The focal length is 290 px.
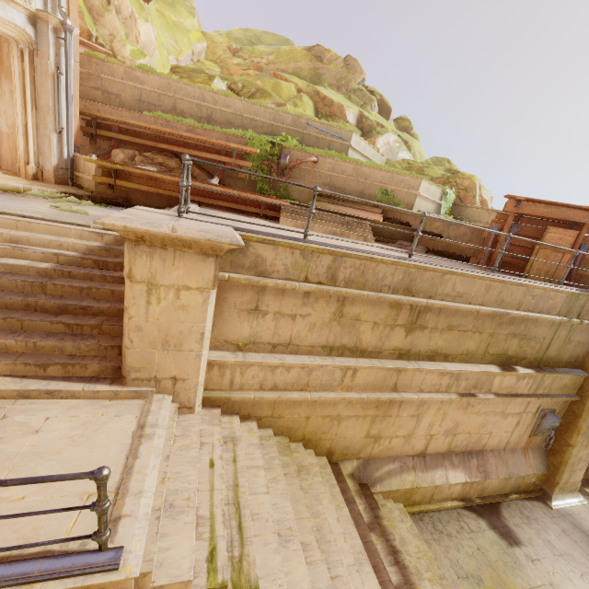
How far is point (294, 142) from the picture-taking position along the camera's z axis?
40.4ft

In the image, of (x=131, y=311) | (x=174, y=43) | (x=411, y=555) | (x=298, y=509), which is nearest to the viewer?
(x=131, y=311)

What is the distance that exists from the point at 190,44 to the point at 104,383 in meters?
22.3

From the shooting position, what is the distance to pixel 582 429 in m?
8.02

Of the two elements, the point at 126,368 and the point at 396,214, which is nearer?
the point at 126,368

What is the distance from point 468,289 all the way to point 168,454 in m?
6.14

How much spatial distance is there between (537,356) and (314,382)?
6.06m

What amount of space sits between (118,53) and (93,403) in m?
15.4

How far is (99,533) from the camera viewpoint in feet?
7.77

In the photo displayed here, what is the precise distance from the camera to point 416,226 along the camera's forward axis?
10266 mm

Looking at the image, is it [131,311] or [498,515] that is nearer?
[131,311]

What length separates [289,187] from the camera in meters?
11.7

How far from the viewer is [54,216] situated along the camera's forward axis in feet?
19.5

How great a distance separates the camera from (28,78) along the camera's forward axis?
856 centimetres

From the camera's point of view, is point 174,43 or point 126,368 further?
point 174,43

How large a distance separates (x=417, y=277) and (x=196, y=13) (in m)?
24.5

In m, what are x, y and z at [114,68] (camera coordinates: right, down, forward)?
(-6.71, -8.42, 10.98)

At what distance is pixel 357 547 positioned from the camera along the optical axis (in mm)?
4844

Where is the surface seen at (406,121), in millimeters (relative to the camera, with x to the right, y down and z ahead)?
(9136, -14174, 24062)

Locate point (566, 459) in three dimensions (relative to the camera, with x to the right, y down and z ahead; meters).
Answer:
(7.60, 4.62, 8.23)

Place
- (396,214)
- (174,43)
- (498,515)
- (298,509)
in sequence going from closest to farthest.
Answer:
(298,509)
(498,515)
(396,214)
(174,43)

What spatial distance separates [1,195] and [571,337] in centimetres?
1445

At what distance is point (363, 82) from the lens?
2300 cm
